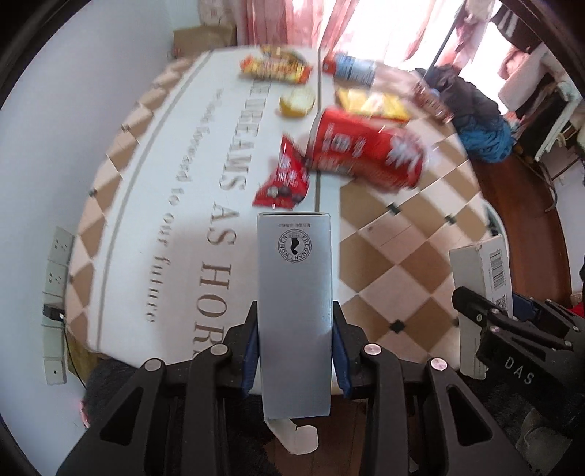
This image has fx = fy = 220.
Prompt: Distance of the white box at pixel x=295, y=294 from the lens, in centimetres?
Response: Maybe 9.8 centimetres.

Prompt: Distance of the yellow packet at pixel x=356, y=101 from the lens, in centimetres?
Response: Maybe 24.9 centimetres.

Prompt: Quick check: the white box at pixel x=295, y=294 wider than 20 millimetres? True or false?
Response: true

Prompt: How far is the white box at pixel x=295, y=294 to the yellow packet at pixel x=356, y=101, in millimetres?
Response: Estimated: 281 millimetres.

